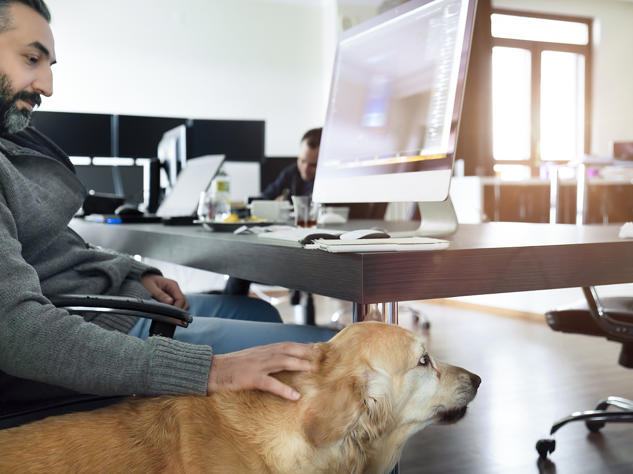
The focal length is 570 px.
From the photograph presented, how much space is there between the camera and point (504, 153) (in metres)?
9.03

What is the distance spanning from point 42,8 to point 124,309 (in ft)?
2.21

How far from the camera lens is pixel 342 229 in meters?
1.68

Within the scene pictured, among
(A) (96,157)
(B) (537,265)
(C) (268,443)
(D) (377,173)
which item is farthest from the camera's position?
(A) (96,157)

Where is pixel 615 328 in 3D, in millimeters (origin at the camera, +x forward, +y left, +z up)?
(1802, -930, -283)

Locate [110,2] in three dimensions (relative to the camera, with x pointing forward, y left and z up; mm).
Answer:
(6119, 2211, 2524)

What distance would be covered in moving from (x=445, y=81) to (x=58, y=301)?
863mm

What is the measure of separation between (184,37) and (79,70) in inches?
49.5

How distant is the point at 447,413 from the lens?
955mm

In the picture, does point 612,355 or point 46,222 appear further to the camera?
point 612,355

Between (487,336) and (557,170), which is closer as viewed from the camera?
(487,336)

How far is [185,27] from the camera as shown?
6.53 m

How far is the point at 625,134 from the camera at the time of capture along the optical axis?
31.1 ft

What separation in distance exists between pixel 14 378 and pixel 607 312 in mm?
1683

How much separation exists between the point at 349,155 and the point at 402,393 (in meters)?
0.75

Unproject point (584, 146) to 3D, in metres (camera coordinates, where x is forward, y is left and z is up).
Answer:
(9.43, -4.36, 1.47)

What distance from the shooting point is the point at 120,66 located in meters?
6.17

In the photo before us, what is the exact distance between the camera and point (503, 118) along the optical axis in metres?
8.92

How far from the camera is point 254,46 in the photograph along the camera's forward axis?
6.83 meters

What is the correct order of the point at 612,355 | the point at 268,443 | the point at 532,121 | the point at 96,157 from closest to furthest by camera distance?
the point at 268,443 < the point at 612,355 < the point at 96,157 < the point at 532,121

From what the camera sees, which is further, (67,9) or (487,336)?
(67,9)

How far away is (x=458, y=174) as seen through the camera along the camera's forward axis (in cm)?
734

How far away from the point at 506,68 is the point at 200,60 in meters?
4.84
